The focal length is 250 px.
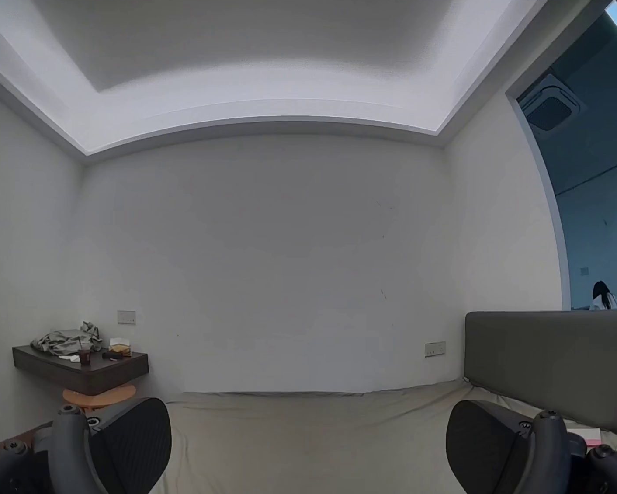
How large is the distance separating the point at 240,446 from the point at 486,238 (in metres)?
1.844

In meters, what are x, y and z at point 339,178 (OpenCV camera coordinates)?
(0.221, -0.493, 1.740)

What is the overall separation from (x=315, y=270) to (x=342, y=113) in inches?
48.26

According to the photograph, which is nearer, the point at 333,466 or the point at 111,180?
the point at 333,466

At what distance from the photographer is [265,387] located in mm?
1380

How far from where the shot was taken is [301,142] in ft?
5.906

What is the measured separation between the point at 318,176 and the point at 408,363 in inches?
56.68

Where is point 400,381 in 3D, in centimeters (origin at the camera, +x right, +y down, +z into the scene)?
(62.9, 88.6, 142.4)

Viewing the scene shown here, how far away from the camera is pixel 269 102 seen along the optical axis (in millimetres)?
1774

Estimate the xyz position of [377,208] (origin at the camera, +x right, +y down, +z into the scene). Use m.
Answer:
(0.483, -0.279, 1.700)

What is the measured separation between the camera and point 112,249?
1.528 metres

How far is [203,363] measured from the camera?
1.395 metres

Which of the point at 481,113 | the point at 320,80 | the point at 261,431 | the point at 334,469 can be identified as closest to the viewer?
the point at 334,469

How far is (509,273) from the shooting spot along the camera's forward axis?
1.181 metres

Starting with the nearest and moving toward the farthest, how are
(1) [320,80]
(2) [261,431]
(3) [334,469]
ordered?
(3) [334,469] < (2) [261,431] < (1) [320,80]

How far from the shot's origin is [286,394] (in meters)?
1.353

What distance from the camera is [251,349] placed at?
1436mm

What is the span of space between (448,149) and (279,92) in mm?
1442

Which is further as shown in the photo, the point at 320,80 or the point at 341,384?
the point at 320,80

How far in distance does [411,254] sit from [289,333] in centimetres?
98.0

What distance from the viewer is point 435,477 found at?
1.587 feet

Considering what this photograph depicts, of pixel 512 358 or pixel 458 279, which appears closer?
pixel 512 358

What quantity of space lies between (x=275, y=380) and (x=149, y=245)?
1.282 metres
